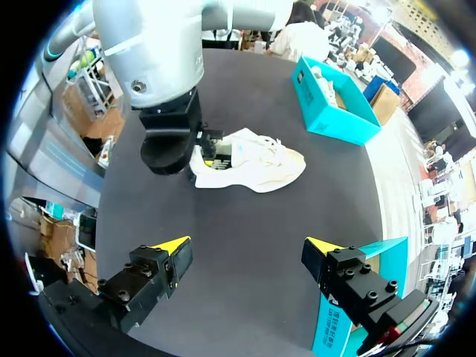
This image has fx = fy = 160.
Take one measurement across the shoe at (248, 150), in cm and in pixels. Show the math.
Actual span ≈ 12.5 cm
Endpoints: (246, 186), (250, 130)
Span in the image = √((250 - 246)² + (186 - 130)²) = 56 px
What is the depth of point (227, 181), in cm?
34.2
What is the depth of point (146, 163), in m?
0.16
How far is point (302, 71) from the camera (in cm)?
50.3
